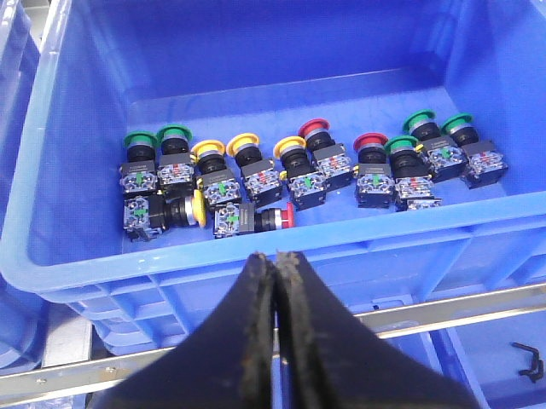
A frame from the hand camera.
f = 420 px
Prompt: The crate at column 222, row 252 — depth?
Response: Close to 23.8 centimeters.

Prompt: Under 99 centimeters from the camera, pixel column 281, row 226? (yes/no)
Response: yes

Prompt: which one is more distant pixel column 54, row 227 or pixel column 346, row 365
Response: Pixel column 54, row 227 is the more distant one.

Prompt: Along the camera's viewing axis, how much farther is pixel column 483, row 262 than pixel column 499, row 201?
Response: Roughly 8.0 centimeters.

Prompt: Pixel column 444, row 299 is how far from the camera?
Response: Close to 36.5 centimeters.

